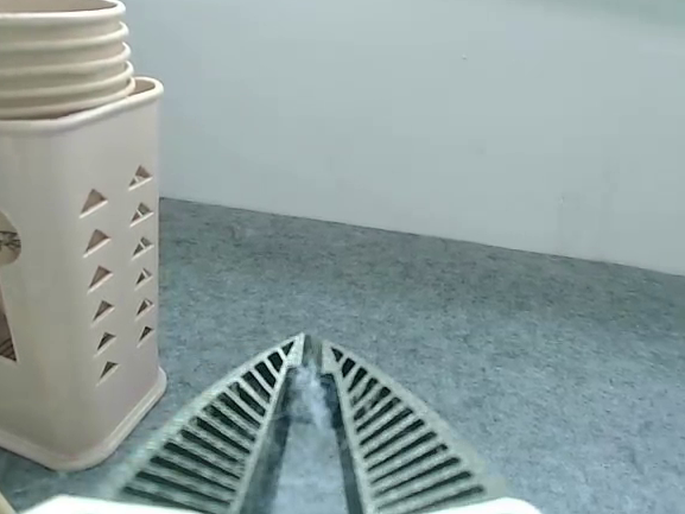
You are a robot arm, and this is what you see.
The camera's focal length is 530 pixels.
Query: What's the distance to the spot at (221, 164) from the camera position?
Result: 0.462 m
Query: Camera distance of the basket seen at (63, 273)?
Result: 0.189 m
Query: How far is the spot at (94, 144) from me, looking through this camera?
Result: 0.178 m
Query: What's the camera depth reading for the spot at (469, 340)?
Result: 0.359 m
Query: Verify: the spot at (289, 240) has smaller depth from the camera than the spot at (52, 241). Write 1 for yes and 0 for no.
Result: 0
